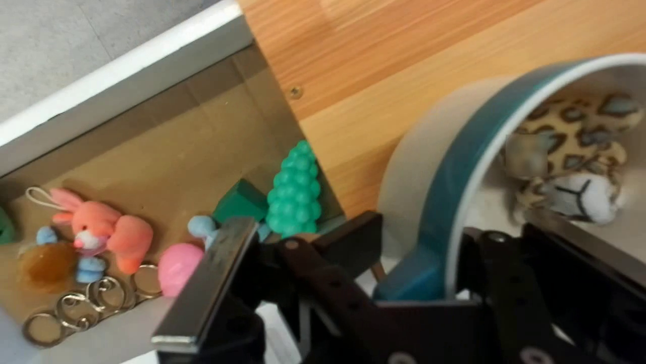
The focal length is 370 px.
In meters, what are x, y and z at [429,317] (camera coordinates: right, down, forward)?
(0.026, 0.033, 0.091)

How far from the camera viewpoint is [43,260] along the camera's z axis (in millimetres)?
297

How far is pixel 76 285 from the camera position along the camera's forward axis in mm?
320

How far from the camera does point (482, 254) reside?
0.386ft

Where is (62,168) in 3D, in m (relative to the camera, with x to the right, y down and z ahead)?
(-0.211, -0.011, 0.302)

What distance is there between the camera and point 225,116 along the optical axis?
0.953ft

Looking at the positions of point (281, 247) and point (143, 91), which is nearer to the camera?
point (281, 247)

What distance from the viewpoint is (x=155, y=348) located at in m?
0.080

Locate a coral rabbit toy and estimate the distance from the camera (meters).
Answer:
(114, 230), 0.294 meters

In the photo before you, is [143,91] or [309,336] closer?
[309,336]

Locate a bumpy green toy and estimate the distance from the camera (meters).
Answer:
[295, 194], 0.281 meters

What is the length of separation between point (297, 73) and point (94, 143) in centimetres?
20.0

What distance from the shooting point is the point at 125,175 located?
0.302m

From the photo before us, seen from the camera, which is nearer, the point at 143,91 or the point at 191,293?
the point at 191,293

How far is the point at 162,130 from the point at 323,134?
0.158 meters

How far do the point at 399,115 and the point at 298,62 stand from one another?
0.060 metres

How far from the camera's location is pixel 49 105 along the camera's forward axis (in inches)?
8.78

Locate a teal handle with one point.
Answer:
[417, 277]

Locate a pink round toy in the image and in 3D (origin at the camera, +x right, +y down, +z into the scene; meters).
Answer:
[179,268], at (-0.113, 0.068, 0.295)

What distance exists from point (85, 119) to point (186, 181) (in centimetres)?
8.3

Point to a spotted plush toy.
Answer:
(570, 146)

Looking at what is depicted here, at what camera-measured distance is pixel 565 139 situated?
0.535 feet
